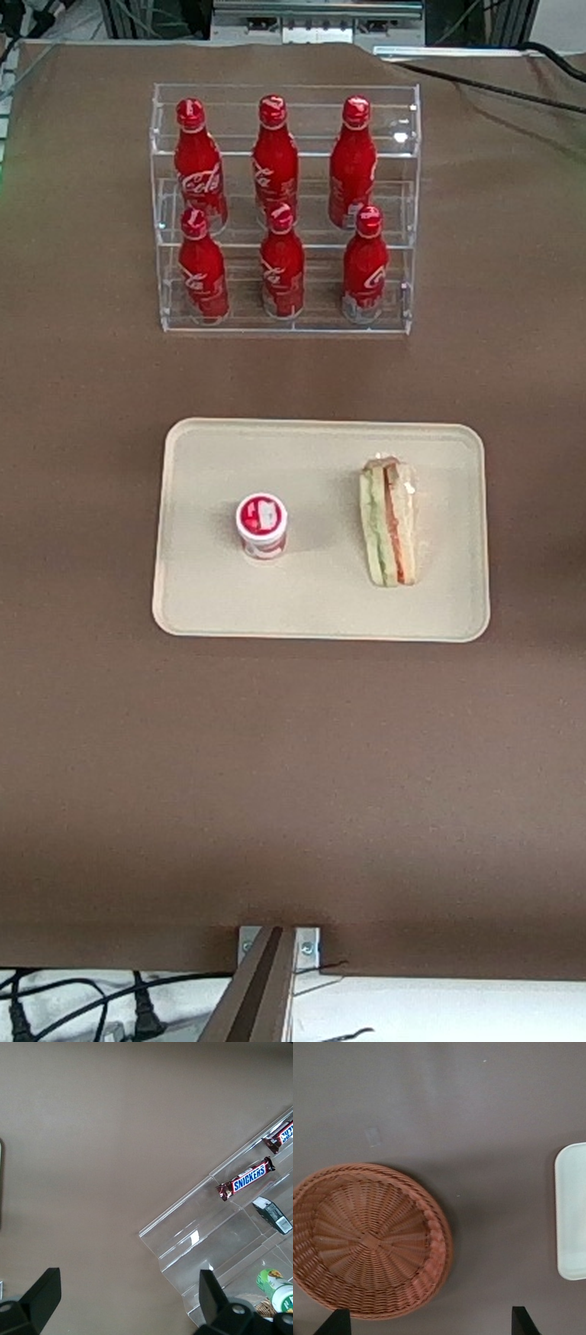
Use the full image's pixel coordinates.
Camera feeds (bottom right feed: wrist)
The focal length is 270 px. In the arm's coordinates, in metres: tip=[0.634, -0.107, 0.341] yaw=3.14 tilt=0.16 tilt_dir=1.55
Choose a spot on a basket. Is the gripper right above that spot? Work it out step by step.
Basket: at (365, 1243)
Spot straight below the gripper: (441, 1179)
Gap right in the image ≈ -0.144 m
Gap up in the image ≈ -0.116 m
Image right, in the arm's axes = (cos(yaw), sin(yaw)) = (cos(3.14), sin(3.14)) = (-1.000, 0.002)
Image up, in the arm's axes = (-sin(yaw), cos(yaw)) = (-0.002, -1.000)
Move = gap right × image right + gap up × image up = -0.144 × (-1.000, 0.002) + (-0.116) × (-0.002, -1.000) = (0.144, 0.116) m
Target = tip + move = (0.634, -0.107) + (0.144, 0.116) = (0.778, 0.009) m
Length of the move = √(0.144² + 0.116²) = 0.185 m
Lined up (within 0.02 m)? 0.185 ≥ 0.02, so no
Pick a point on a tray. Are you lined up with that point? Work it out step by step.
Tray: at (575, 1214)
Spot straight below the gripper: (441, 1179)
Gap right in the image ≈ 0.243 m
Gap up in the image ≈ -0.067 m
Image right, in the arm's axes = (cos(yaw), sin(yaw)) = (cos(3.14), sin(3.14)) = (-1.000, 0.002)
Image up, in the arm's axes = (-sin(yaw), cos(yaw)) = (-0.002, -1.000)
Move = gap right × image right + gap up × image up = 0.243 × (-1.000, 0.002) + (-0.067) × (-0.002, -1.000) = (-0.243, 0.067) m
Target = tip + move = (0.634, -0.107) + (-0.243, 0.067) = (0.391, -0.040) m
Length of the move = √((-0.243)² + 0.067²) = 0.252 m
Lined up (within 0.02 m)? 0.252 ≥ 0.02, so no
